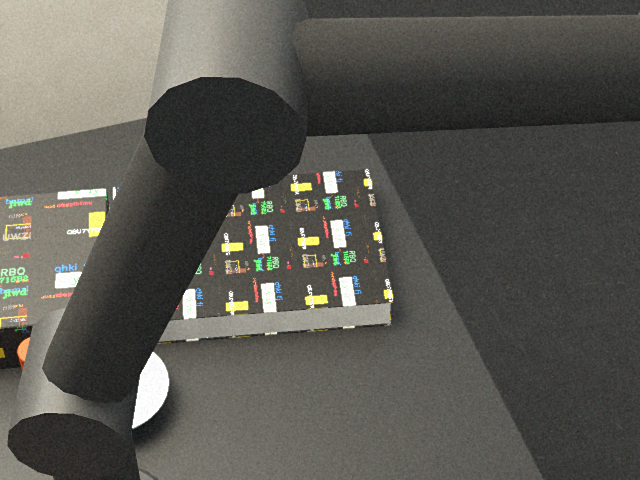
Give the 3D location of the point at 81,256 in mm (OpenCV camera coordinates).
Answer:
(-189, 13, 1032)

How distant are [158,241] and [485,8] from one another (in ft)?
6.520

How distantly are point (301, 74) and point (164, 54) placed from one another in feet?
0.201

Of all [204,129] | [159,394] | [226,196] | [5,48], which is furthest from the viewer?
[5,48]

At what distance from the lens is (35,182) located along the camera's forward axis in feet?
3.805

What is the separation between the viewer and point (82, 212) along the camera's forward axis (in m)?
1.064

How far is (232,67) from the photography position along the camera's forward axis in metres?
0.549

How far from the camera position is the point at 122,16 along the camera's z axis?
1.338 meters

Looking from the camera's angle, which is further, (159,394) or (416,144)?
(416,144)

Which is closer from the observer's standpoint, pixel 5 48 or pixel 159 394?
pixel 159 394

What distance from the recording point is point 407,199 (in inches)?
86.09

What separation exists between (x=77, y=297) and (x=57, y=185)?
471 mm

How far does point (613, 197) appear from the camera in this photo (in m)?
2.192

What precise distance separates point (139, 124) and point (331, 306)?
30.1 centimetres

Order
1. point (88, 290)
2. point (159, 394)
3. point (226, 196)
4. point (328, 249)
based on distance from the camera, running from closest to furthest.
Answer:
point (226, 196) → point (88, 290) → point (159, 394) → point (328, 249)

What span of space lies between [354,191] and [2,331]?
1.043ft

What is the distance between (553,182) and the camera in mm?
2215

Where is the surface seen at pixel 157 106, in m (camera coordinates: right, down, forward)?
(-0.070, -0.057, 0.559)

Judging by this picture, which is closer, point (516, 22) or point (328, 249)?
point (516, 22)

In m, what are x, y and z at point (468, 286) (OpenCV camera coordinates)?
(0.235, 0.073, 2.059)

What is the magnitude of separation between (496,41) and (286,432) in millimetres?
449

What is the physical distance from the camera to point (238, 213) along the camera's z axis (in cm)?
109.5

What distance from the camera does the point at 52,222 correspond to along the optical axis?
41.60 inches
